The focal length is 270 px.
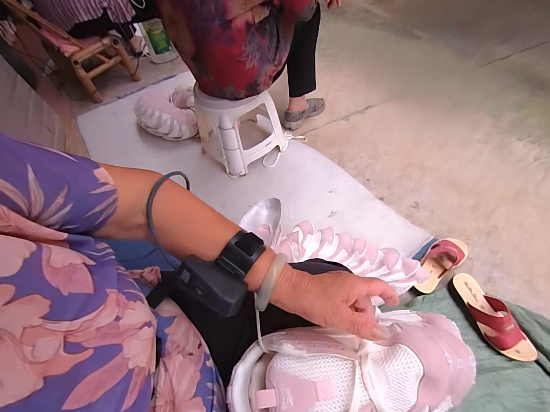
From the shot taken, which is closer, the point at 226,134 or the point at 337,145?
the point at 226,134

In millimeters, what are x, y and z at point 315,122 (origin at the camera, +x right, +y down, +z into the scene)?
(185, -386, 1224)

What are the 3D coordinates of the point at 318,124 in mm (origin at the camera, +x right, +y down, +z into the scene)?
(198, -369, 1209)

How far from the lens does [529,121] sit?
1.124 metres

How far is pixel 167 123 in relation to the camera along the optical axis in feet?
3.594

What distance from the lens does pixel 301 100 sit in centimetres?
114.0

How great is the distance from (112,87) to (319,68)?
1.128m

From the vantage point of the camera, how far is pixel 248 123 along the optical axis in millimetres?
1251

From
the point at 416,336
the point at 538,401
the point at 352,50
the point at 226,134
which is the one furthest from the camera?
the point at 352,50

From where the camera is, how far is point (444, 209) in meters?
0.907

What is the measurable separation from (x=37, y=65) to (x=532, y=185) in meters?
2.170

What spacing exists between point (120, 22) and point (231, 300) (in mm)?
1573

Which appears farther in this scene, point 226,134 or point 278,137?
point 278,137

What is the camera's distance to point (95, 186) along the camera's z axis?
0.775 feet

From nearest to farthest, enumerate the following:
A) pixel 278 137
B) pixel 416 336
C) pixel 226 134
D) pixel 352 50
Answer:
pixel 416 336, pixel 226 134, pixel 278 137, pixel 352 50

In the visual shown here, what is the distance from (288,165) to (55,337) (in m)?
0.950

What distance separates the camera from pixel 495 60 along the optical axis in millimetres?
1445

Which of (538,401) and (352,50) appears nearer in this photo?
(538,401)

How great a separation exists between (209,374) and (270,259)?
0.581 ft

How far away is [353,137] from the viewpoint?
1.146m

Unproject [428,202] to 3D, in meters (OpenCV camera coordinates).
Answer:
(0.536, -0.013, 0.928)

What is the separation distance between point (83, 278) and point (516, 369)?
2.997ft

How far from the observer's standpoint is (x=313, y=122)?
1224 mm
